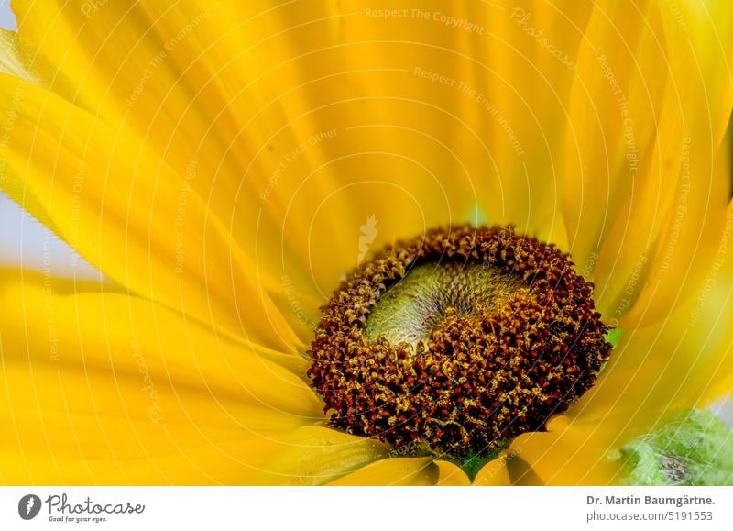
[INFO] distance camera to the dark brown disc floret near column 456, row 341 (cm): 9.8
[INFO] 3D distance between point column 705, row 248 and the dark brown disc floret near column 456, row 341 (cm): 1.8
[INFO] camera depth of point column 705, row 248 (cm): 9.6
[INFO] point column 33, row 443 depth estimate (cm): 9.8
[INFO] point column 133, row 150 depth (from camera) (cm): 10.1
